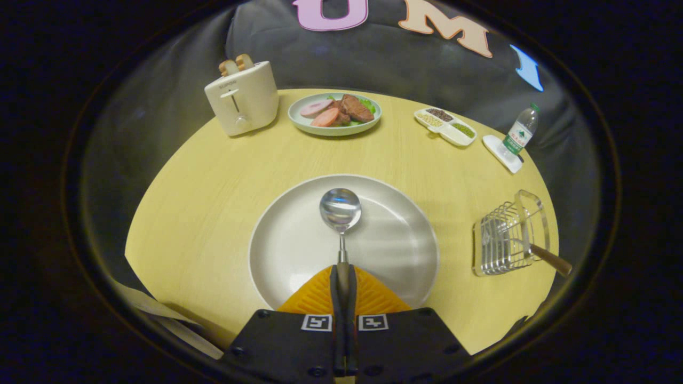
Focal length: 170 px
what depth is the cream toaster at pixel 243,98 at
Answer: The cream toaster at pixel 243,98 has a depth from the camera of 251 mm.
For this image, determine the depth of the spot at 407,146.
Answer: By my estimate, the spot at 407,146 is 330 mm from the camera.
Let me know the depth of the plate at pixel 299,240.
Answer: Relative to the camera, the plate at pixel 299,240 sits at a depth of 207 mm.
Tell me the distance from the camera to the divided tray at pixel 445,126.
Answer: From the viewpoint of this photo, the divided tray at pixel 445,126 is 365 mm away.
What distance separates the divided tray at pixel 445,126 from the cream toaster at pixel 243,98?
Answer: In the real scene, the divided tray at pixel 445,126 and the cream toaster at pixel 243,98 are separated by 484 mm, point to point.
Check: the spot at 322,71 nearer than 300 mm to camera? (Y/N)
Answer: N.
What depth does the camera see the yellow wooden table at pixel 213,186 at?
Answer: The camera's distance to the yellow wooden table at pixel 213,186 comes out to 259 mm.
